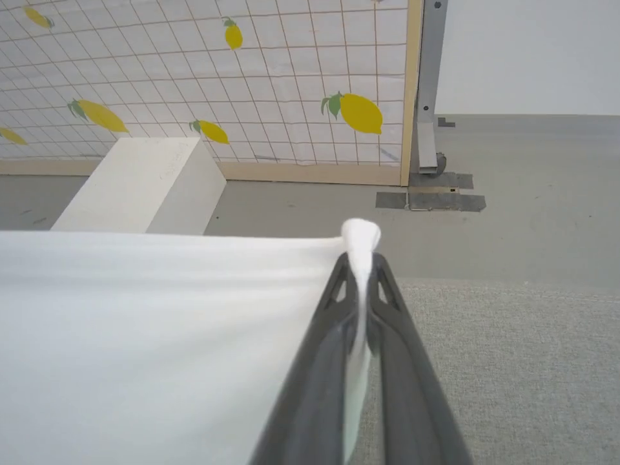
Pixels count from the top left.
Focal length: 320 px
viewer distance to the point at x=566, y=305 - 22.3cm
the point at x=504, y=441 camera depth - 16.9cm
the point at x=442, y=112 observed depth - 76.3cm
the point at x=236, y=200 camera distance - 85.2cm
